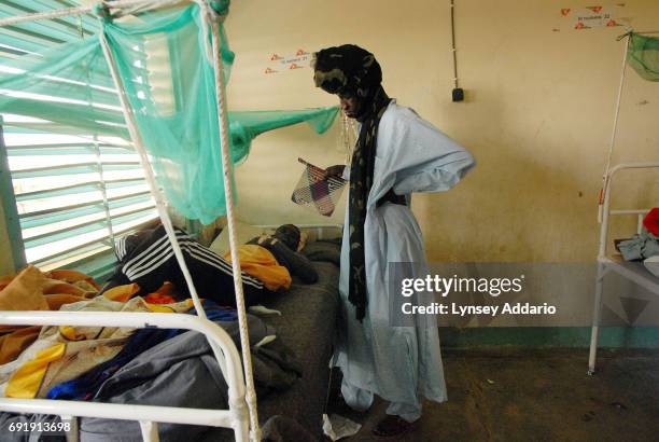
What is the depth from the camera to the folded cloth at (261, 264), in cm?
148.1
